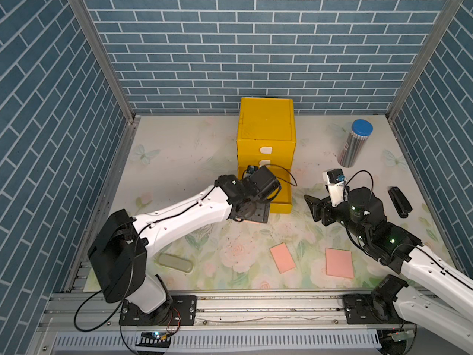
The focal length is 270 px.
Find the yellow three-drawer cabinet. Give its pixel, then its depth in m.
(266, 136), 0.871 m
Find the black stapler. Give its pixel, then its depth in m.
(403, 207), 0.925 m
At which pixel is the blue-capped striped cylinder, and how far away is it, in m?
(352, 148), 0.982 m
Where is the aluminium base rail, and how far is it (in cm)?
(60, 313), 75.8 cm
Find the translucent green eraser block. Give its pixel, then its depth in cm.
(168, 261), 81.3 cm
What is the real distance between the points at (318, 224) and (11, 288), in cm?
83.7
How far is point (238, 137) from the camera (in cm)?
87.0
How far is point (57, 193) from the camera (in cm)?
80.0
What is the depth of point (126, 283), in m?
0.437
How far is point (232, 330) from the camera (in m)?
0.733
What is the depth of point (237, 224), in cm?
91.6
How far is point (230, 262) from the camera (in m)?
0.839
